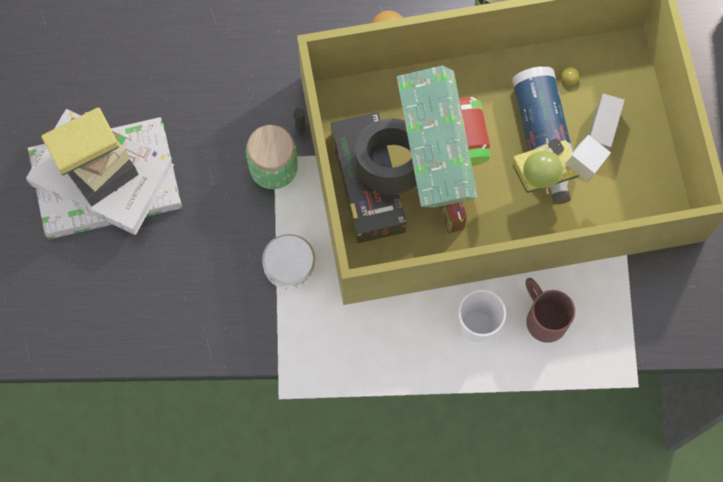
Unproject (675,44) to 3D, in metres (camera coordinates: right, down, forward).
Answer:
(0.497, -0.310, 2.296)

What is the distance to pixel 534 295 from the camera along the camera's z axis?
231.2 cm

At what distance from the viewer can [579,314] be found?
7.641 ft

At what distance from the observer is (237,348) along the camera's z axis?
2.312 metres

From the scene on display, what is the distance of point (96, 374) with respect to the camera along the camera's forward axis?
7.543 ft

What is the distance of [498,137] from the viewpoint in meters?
2.408

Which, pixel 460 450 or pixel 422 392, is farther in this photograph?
pixel 460 450

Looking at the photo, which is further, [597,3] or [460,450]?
[460,450]

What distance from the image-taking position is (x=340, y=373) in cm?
230.1

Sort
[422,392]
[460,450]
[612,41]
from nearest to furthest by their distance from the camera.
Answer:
[422,392] < [612,41] < [460,450]

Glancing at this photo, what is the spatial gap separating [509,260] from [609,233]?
160mm

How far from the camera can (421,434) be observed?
317.4 cm

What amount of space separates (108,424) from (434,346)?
1118 mm

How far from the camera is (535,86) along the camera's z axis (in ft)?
7.739

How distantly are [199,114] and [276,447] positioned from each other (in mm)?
999

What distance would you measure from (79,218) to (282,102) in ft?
1.268

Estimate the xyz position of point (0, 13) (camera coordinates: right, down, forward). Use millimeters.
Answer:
(-614, -388, 2470)
